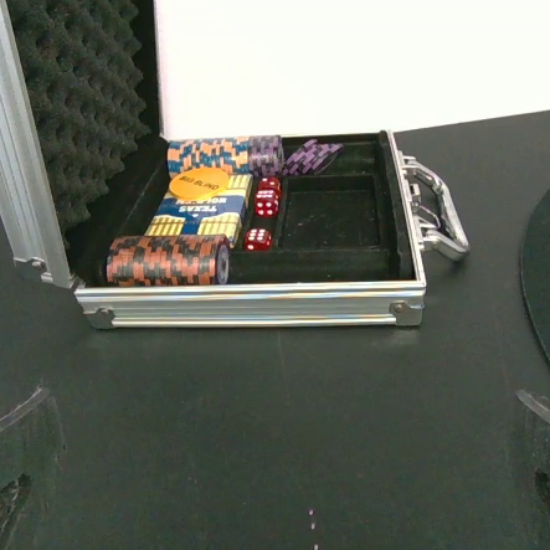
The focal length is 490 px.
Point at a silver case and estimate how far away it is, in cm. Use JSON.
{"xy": [255, 308], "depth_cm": 28.7}
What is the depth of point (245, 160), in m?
0.40
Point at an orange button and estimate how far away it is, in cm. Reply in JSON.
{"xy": [200, 183], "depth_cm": 38.5}
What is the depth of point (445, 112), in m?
0.48
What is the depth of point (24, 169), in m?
0.24
